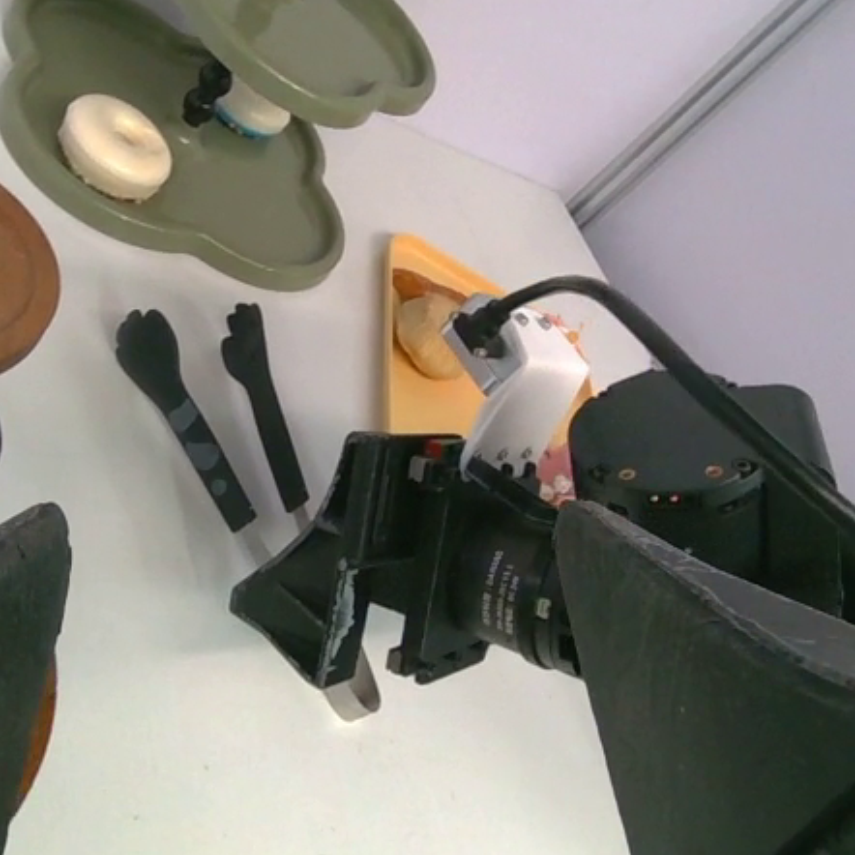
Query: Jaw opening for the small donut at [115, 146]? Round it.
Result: 7 centimeters.
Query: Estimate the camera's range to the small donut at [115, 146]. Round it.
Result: 49 centimeters.
